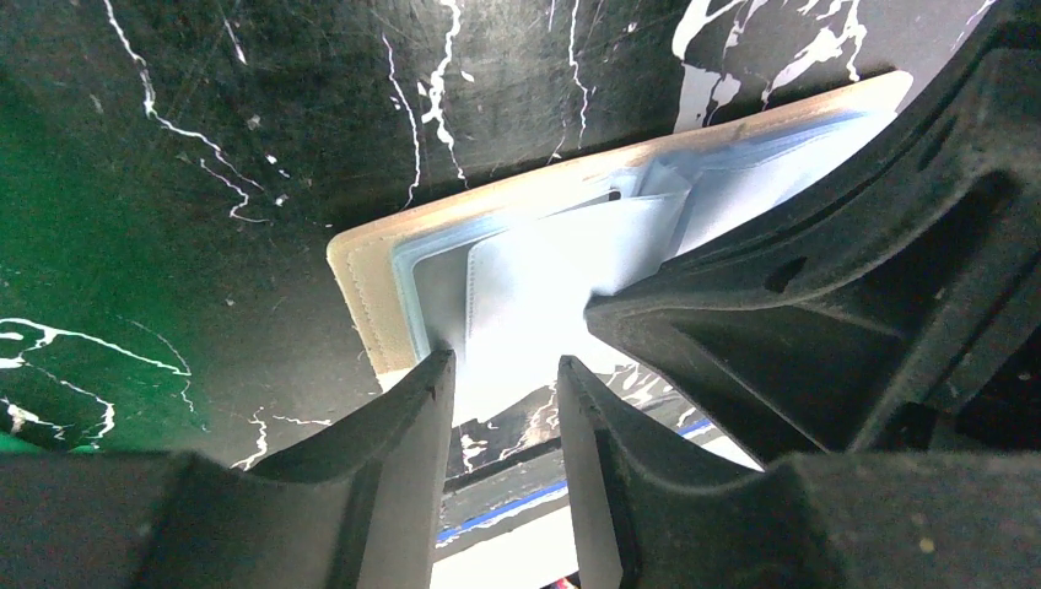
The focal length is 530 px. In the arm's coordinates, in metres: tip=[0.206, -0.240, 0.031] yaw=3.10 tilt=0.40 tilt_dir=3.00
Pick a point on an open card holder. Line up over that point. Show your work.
Open card holder: pixel (368, 301)
Spot straight below the gripper: (492, 341)
Error right in the picture ≈ -0.029 m
Error up in the picture ≈ 0.031 m
Picture right, in the arm's axes = (cos(yaw), sin(yaw)) = (cos(3.10), sin(3.10)) = (-0.999, 0.042)
Picture up, in the arm's axes = (-sin(yaw), cos(yaw)) = (-0.042, -0.999)
Move = error right * picture right + error up * picture up = -0.029 * (-0.999, 0.042) + 0.031 * (-0.042, -0.999) = (0.028, -0.032) m
New position = tip + move = (0.206, -0.240) + (0.028, -0.032) = (0.234, -0.272) m
Distance to move = sqrt(0.028^2 + (-0.032)^2) = 0.043 m
Lined up before the move (within 0.02 m)? 0.043 >= 0.02, so no
